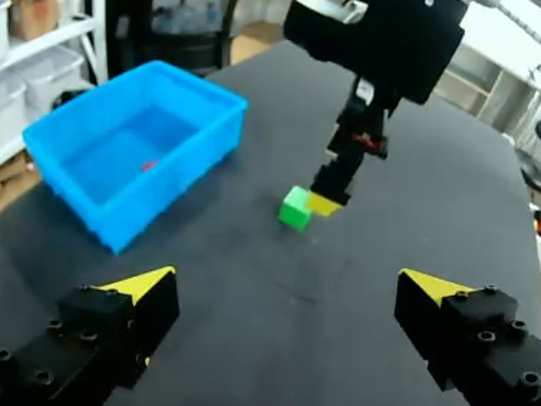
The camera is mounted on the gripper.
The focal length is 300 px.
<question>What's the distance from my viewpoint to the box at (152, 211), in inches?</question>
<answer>11.5 inches</answer>
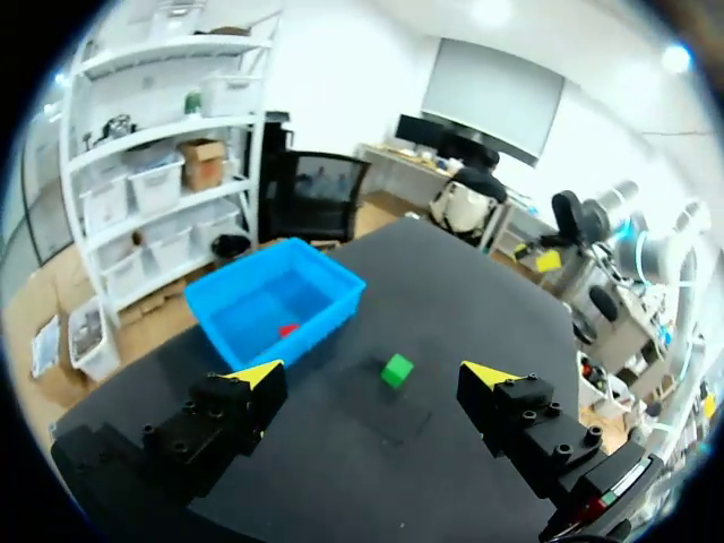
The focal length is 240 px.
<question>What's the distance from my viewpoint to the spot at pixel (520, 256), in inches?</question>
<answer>15.5 inches</answer>
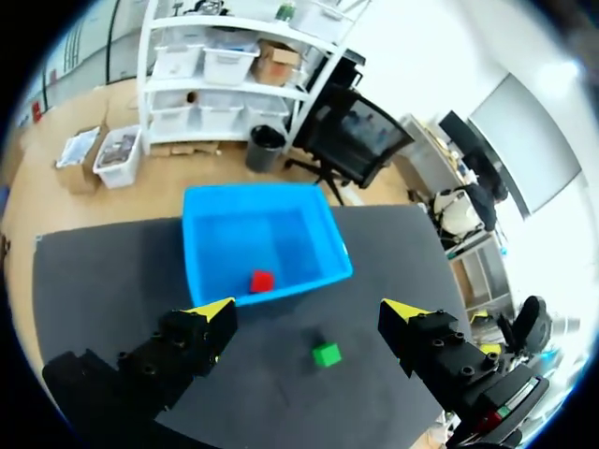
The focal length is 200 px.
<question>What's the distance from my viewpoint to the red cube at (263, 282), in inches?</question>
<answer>10.6 inches</answer>
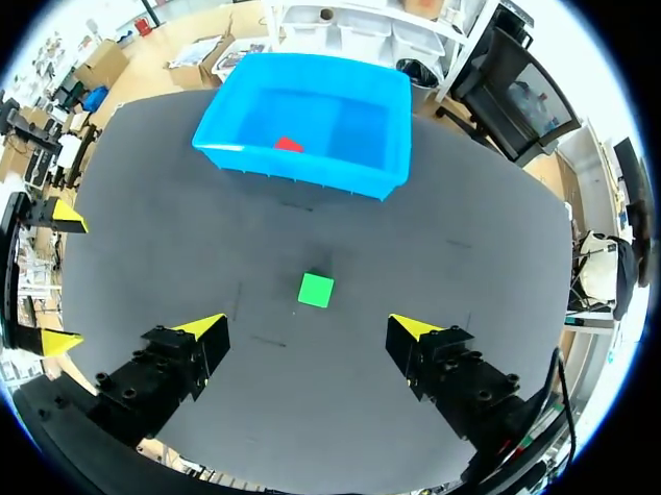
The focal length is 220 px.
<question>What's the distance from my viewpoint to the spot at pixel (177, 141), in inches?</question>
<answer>9.9 inches</answer>
